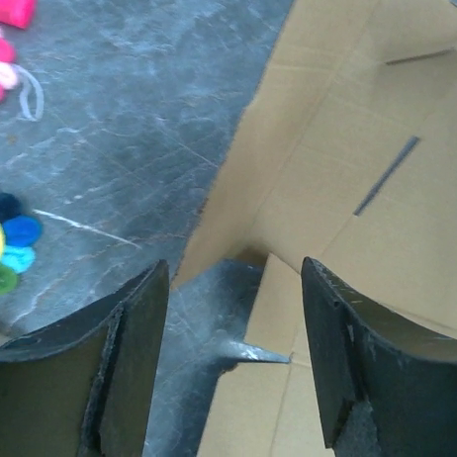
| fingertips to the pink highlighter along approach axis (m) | 0.18 |
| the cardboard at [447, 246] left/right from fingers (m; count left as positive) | -0.14 |
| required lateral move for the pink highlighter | left |
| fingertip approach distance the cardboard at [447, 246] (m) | 0.07 |
